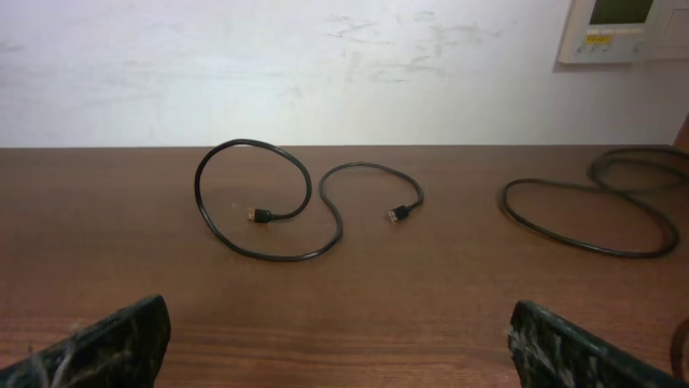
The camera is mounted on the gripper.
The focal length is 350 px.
How far is the plug at (398, 213) from me, looking through this camera? Answer: 42.3 cm
How far must I translate sideways so my jaws align with the plug at (398, 213)? Answer: right 6.7 cm
